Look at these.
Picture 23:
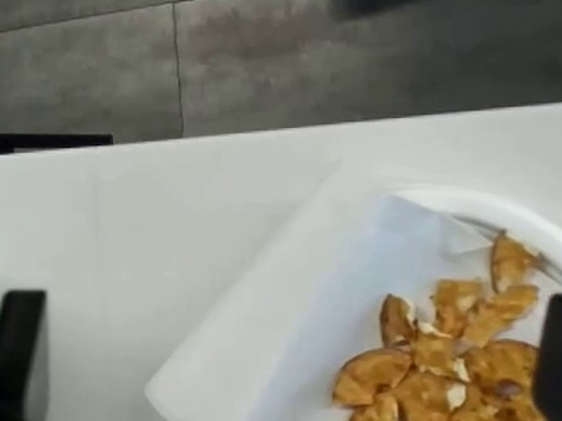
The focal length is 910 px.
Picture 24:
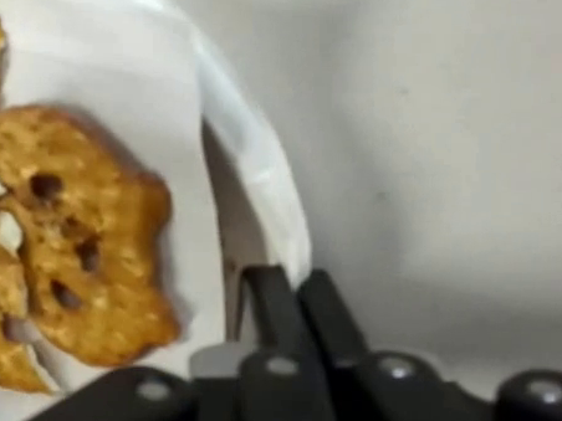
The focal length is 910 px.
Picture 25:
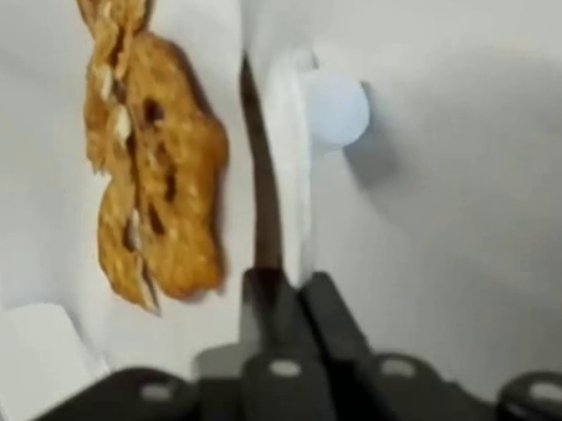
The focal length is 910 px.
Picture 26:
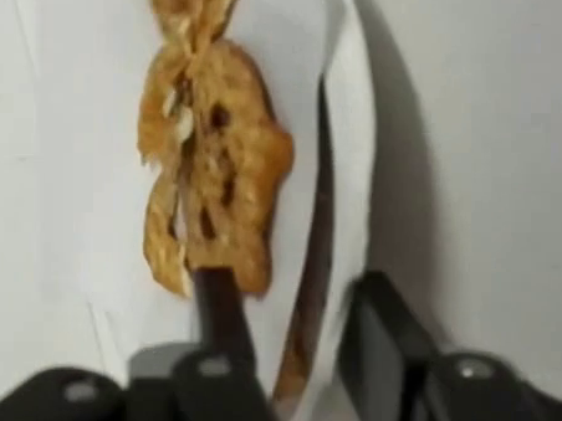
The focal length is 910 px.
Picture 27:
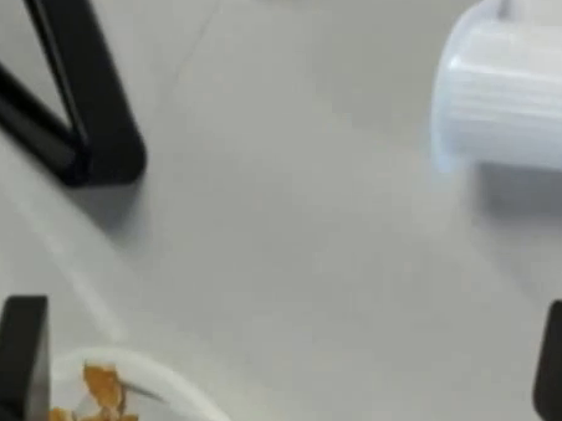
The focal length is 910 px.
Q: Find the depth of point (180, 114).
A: 295 mm.
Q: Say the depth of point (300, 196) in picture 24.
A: 179 mm.
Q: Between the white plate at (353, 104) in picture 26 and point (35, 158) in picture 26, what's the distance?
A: 244 mm.
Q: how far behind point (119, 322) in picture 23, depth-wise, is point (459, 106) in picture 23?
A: 865 mm.
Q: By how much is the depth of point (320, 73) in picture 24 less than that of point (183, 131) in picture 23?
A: 1229 mm.
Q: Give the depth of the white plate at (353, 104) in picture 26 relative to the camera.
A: 183 mm.
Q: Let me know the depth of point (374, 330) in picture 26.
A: 160 mm.
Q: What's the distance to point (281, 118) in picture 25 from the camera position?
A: 171 mm.
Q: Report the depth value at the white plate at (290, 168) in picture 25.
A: 170 mm.
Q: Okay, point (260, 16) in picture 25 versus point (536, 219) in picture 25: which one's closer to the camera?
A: Point (260, 16) in picture 25.
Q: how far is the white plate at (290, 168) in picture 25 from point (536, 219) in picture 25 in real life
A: 121 mm.
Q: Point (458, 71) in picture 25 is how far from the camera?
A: 280 mm.
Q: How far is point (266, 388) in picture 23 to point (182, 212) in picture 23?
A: 91 mm.
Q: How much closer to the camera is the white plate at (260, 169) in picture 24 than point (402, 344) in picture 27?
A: 82 mm.
